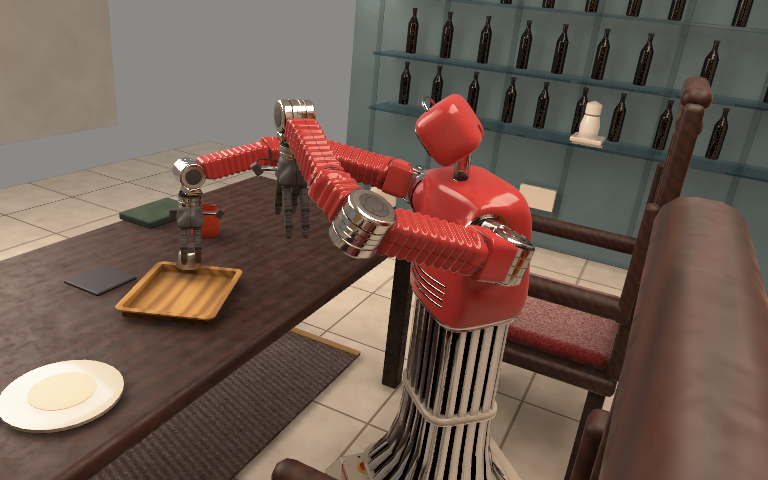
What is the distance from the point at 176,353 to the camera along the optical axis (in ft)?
4.362

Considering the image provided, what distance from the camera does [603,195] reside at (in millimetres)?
3958

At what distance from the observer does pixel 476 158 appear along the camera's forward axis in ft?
14.035

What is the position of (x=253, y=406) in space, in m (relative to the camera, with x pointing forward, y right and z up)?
(2.342, -0.519, -0.662)

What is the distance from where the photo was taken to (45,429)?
1059mm

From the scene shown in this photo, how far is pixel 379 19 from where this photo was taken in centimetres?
428.3

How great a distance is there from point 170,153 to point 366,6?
2492mm

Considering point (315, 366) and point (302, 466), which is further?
point (315, 366)

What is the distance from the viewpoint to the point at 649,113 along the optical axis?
3.685m

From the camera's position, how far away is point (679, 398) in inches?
9.89

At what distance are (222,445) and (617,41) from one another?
3209 mm

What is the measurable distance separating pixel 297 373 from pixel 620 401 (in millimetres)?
2396

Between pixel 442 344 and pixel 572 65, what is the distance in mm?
2906

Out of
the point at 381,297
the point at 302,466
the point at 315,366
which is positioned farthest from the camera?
the point at 381,297

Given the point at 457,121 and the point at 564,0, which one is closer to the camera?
the point at 457,121

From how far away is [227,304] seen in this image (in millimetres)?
1553

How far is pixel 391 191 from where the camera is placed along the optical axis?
1.649m

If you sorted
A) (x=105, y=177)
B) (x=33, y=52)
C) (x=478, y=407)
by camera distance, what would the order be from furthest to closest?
1. (x=33, y=52)
2. (x=105, y=177)
3. (x=478, y=407)

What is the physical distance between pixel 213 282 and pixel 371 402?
3.528 feet

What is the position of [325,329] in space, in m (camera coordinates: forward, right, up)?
(2.961, -0.294, -0.450)

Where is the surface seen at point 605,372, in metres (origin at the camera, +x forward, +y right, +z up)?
(1.933, 0.727, -0.435)

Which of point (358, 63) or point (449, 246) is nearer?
point (449, 246)

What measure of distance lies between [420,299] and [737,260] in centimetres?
115.1
